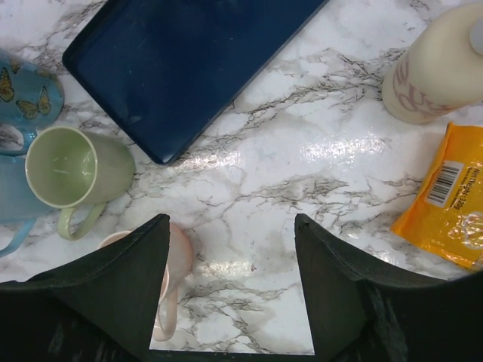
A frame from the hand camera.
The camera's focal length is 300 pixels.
In image terms, to be aligned with the gripper, the green mug seen at (76, 167) must travel to the right.
Along the image's vertical axis, the green mug seen at (76, 167) is displaced from the butterfly mug seen at (31, 90) in this direction: down.
Horizontally, the butterfly mug seen at (31, 90) falls on this side of the gripper in the photo: left
